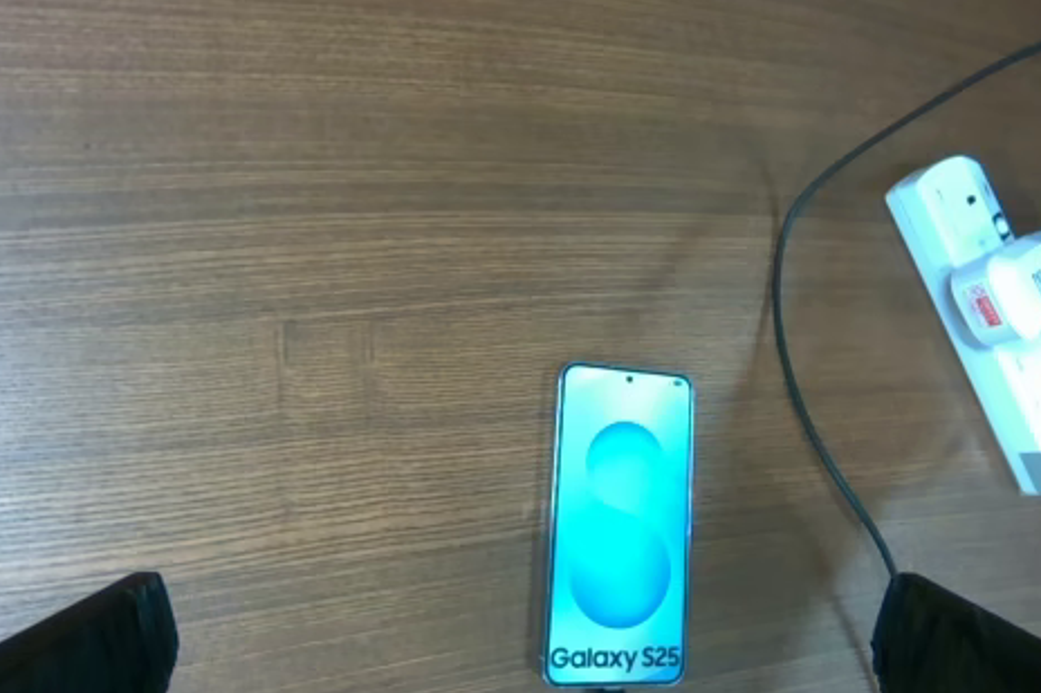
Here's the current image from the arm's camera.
(1) How long does the phone measure from end to end? In mm, please. No need to be exact. Spell it out.
Solution: one hundred forty-five millimetres
